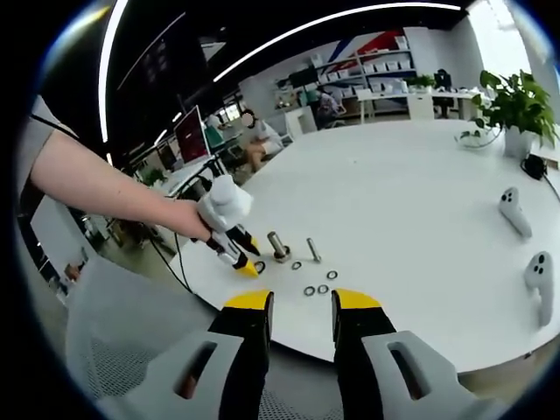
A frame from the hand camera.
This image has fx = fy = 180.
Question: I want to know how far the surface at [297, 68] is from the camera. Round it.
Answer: 161 inches

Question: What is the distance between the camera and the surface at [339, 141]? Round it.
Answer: 35 inches

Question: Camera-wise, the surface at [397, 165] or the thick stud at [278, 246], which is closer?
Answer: the thick stud at [278, 246]

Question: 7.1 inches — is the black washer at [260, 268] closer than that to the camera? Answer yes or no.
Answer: no

